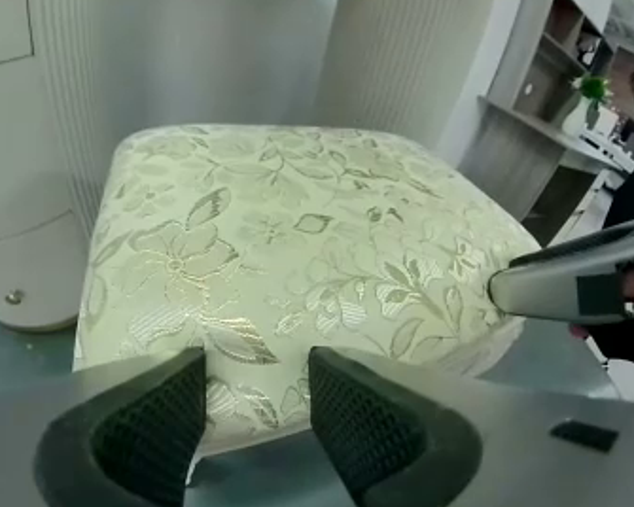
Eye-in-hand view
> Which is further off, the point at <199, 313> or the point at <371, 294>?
The point at <371, 294>.
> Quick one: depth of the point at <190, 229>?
Around 4.9 inches.
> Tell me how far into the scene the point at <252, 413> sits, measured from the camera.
Around 4.3 inches.
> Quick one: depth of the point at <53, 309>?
Around 14.3 inches.
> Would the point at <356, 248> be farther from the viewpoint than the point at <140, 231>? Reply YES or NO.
YES.
